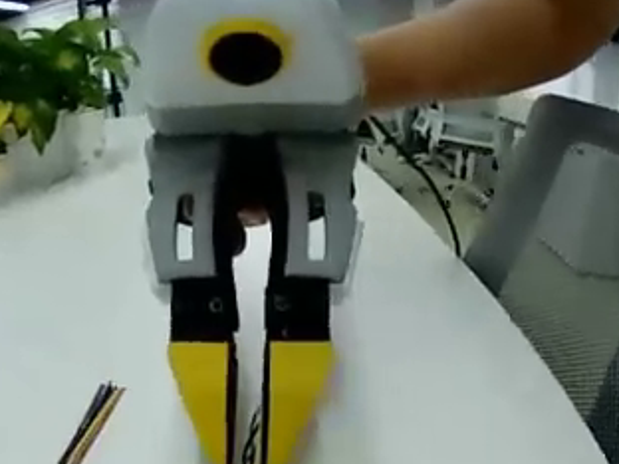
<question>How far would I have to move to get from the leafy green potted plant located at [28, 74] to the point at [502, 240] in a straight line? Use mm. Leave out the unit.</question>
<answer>693</answer>
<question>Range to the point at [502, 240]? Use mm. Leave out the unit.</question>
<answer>340</answer>
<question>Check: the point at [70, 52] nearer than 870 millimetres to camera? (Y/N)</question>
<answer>Y</answer>
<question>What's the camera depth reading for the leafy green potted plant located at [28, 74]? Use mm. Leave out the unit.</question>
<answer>536</answer>
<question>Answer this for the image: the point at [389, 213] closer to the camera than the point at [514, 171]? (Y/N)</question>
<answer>N</answer>
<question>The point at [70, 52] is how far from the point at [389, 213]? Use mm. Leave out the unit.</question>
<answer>559</answer>
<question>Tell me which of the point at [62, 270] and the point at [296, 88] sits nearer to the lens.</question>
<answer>point at [296, 88]</answer>
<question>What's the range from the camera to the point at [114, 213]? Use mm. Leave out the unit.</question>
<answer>463</answer>
